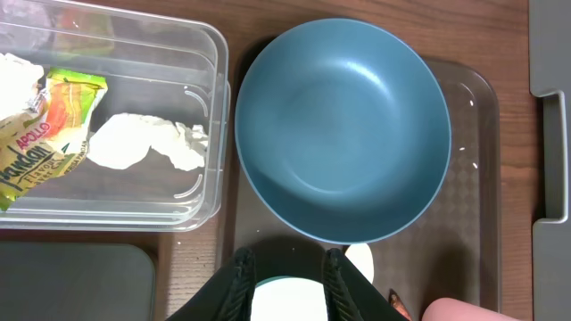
> Which direction, left or right, in the camera's frame, would you tell someone to slide the gripper so it sits level with the orange-yellow-green wrapper side to side?
Left
> Splitting the image down the middle, would the right piece hold less or more of the brown serving tray at (437, 259) than the left piece?
More
